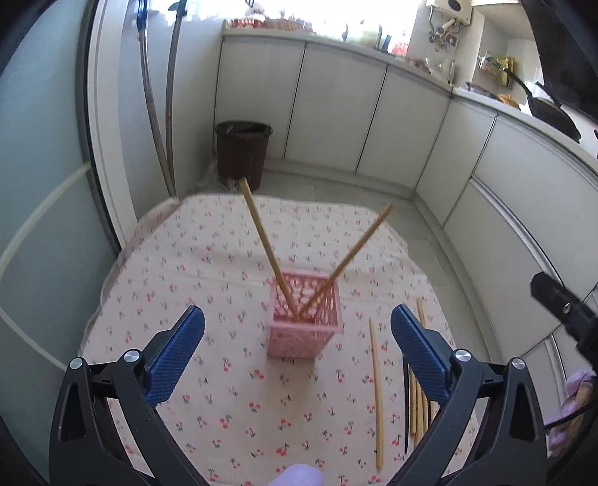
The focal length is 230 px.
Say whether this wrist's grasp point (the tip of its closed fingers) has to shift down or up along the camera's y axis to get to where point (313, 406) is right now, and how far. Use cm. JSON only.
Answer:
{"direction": "down", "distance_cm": 17.1}

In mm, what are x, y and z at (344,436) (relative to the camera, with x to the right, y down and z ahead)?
(57, 242, 209)

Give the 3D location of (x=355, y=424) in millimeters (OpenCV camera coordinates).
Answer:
(73, 234, 223)

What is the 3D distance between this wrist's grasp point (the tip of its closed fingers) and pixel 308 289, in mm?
157

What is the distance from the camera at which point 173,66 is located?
0.38m

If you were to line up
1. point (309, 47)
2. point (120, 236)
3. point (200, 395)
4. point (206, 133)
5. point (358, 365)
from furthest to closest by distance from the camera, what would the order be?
point (206, 133) → point (309, 47) → point (120, 236) → point (358, 365) → point (200, 395)

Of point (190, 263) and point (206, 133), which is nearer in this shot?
point (190, 263)

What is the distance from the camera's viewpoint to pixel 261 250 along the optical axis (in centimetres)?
41.5

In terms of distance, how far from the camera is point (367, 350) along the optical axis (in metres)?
0.31

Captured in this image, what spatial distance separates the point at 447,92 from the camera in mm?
849

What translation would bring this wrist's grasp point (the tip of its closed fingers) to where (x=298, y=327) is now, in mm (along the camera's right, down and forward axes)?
(-1, 47, 85)

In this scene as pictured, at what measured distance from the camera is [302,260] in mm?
417

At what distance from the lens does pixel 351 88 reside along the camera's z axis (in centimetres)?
91.4

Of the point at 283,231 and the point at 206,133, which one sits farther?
the point at 206,133

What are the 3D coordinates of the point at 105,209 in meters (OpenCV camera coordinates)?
(-0.336, -0.060, 0.291)

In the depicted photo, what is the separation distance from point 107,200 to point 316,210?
45.3 centimetres

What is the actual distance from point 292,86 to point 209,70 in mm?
403

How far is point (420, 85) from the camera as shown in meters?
0.85

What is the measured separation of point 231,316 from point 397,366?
0.869 feet

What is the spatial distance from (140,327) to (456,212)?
1.19m

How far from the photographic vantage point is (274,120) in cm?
104.6

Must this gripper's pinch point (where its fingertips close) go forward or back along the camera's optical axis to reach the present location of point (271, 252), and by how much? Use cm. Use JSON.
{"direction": "forward", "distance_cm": 11.4}

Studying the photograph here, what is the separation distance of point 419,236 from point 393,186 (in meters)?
0.38

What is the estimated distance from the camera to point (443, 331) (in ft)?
1.16

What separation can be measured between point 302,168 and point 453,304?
1.02m

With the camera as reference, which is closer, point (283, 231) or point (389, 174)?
point (283, 231)

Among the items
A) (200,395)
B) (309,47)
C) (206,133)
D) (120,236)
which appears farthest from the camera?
(206,133)
